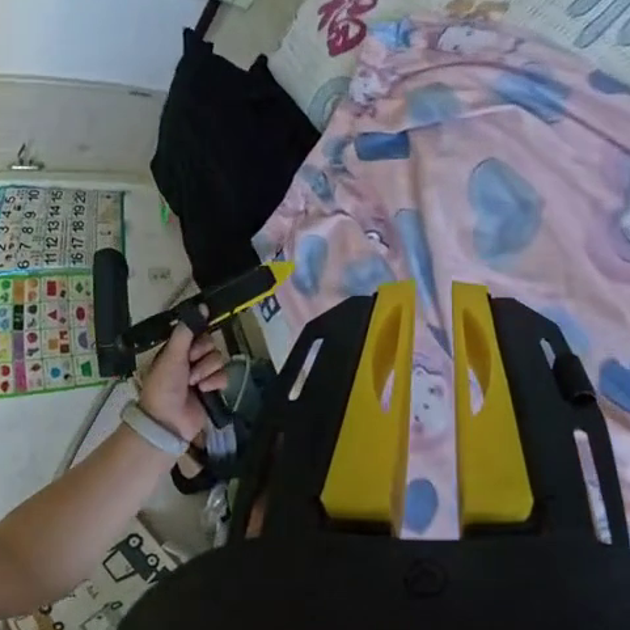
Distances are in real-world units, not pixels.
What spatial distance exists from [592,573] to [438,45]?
0.301 meters

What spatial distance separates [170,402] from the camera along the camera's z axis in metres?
0.329

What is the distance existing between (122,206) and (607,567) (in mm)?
1932

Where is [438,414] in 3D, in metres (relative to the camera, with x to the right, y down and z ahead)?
(0.084, 0.072, 0.247)

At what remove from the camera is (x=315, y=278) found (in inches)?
13.54

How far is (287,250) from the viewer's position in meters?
0.378

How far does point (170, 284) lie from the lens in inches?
61.73

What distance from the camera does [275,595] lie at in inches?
1.90

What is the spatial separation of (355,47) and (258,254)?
9.41 inches

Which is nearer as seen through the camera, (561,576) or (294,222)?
(561,576)

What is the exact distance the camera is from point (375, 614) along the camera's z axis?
0.043 metres

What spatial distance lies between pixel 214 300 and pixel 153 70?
91.14 inches

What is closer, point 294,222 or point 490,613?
point 490,613

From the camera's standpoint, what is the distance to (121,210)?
1613 millimetres

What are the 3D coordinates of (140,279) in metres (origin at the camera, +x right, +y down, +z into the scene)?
(-0.736, -0.135, 1.512)

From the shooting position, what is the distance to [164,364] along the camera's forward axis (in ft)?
1.058
